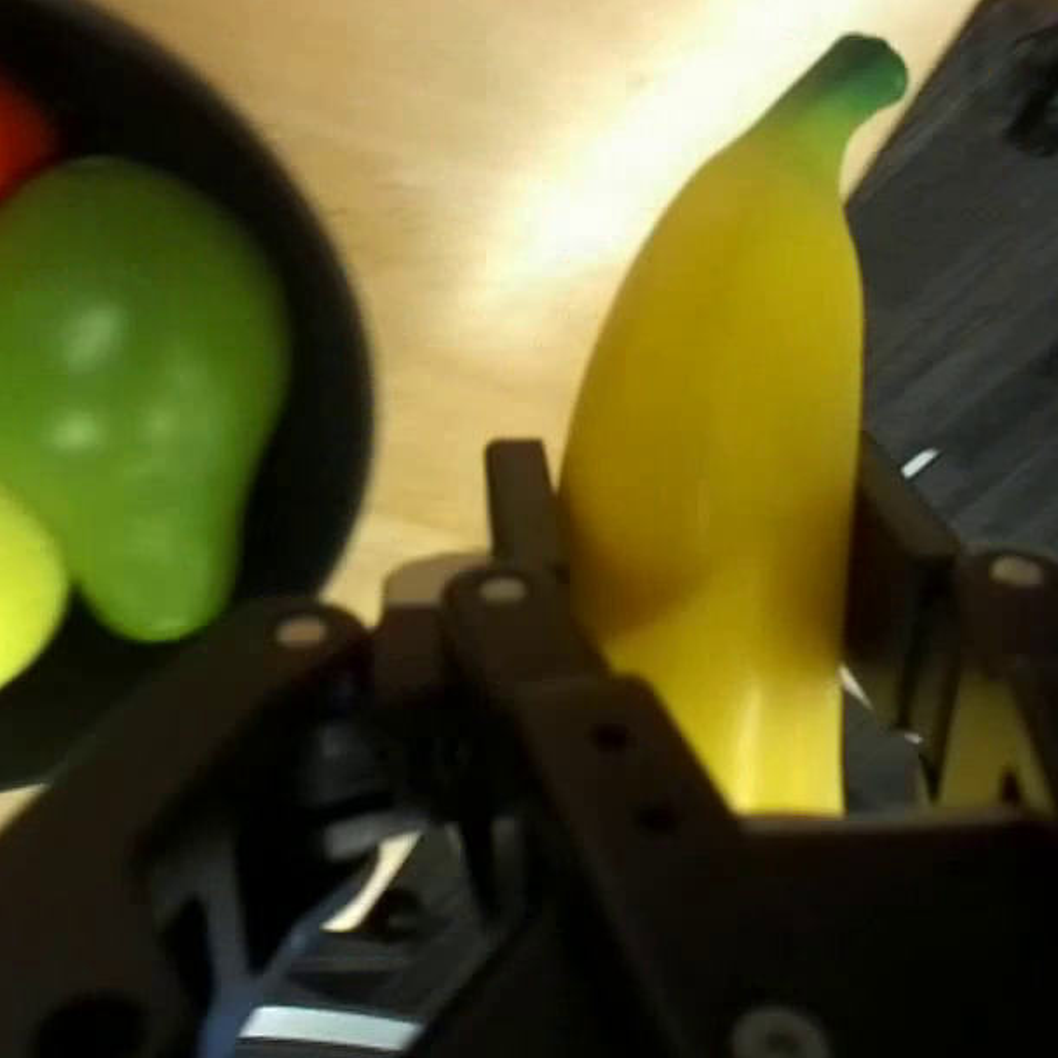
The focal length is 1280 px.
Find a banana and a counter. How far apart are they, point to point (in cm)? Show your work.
Banana: at (724, 386), depth ≈ 14.6 cm
Counter: at (427, 4), depth ≈ 25.9 cm
Gap in the image plane ≈ 9.5 cm
Depth gap = 25.9 - 14.6 = 11.3 cm
Distance = sqrt(gap in the image plane^2 + depth gap^2) = sqrt(9.5^2 + 11.3^2) = 14.8 cm
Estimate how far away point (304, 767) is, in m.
0.112
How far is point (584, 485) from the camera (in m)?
0.152
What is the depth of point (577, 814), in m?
0.087
